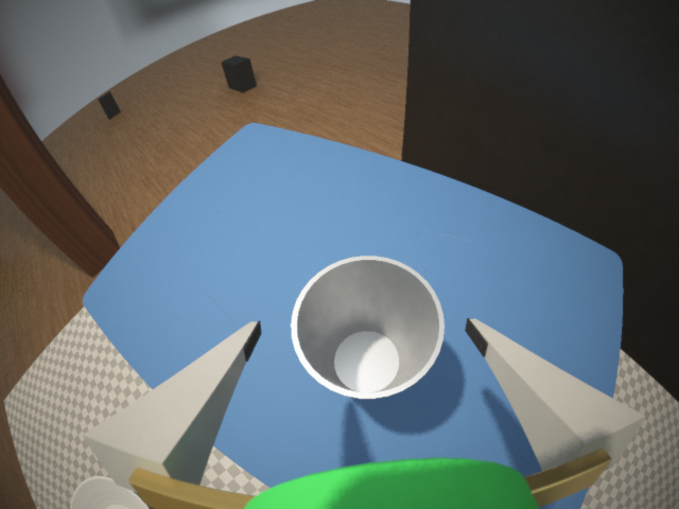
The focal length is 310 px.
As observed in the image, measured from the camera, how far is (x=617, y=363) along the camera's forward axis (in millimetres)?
225

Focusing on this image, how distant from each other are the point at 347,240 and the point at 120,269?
30.9 cm

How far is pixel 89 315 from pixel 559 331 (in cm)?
56.5

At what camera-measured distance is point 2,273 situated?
1240 millimetres

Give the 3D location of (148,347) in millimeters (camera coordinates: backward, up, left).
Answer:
(-283, -102, 211)

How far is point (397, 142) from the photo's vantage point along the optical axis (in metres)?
1.463

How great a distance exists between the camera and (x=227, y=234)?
360mm

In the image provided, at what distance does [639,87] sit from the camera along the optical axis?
0.253m

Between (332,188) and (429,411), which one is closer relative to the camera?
(429,411)

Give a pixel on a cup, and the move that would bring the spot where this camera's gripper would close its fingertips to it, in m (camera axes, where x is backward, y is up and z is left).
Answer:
(367, 327), offset (-0.117, -0.028, -0.012)

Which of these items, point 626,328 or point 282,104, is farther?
point 282,104

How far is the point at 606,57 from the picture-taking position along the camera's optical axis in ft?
0.880

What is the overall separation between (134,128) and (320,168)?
2363mm

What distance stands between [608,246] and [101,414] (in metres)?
0.876

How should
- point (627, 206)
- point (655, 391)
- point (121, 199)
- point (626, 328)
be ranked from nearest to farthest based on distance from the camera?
point (655, 391)
point (627, 206)
point (626, 328)
point (121, 199)

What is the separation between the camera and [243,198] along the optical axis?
1.286 ft

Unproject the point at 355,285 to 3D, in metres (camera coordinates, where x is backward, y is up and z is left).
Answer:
(-0.222, -0.023, -0.012)

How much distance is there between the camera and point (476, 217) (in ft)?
1.137
